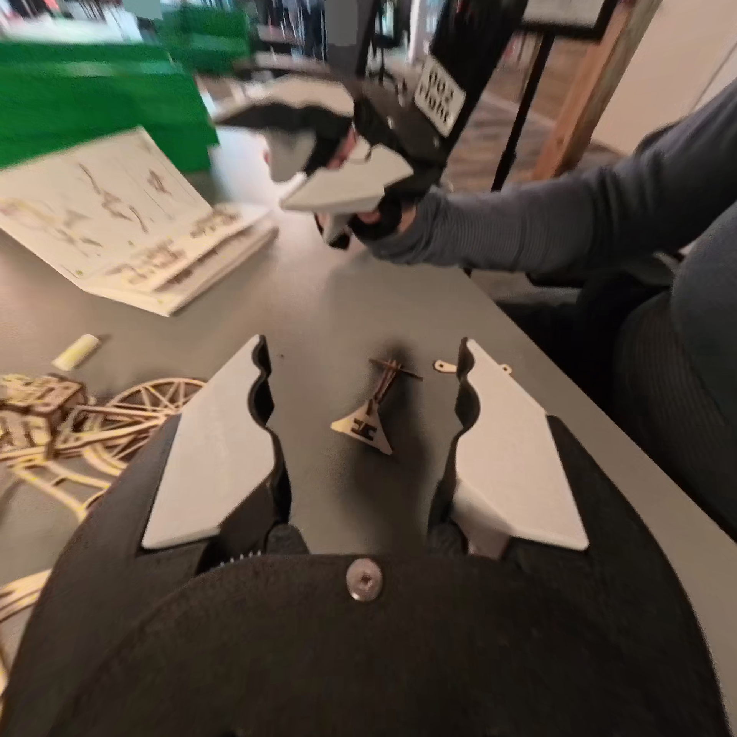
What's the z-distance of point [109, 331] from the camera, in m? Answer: 0.229 m
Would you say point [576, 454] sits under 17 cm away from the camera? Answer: Yes
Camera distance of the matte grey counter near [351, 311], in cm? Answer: 26.0 cm
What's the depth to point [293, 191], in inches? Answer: 6.1 in
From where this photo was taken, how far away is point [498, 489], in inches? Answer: 2.7 in
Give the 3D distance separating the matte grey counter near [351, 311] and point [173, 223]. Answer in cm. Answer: 21.6 cm
